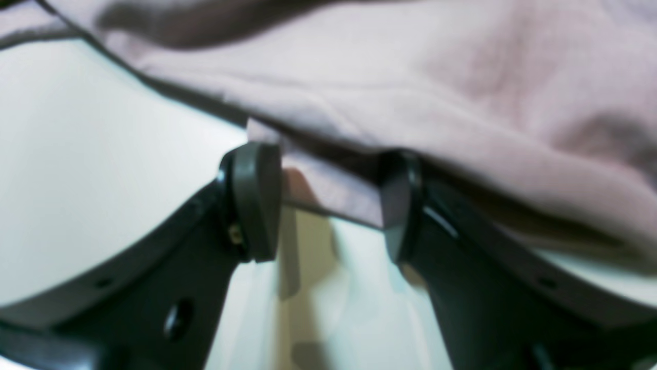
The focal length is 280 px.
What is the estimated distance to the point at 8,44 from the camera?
0.530 ft

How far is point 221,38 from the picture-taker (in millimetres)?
141

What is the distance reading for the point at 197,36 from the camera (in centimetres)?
13.9

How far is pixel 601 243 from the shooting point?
0.109 m

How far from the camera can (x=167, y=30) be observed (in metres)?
0.139

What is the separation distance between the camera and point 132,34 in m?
0.140

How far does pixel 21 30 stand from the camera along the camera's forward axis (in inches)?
6.25

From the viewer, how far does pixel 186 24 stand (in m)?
0.139

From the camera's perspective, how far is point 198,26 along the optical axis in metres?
0.139
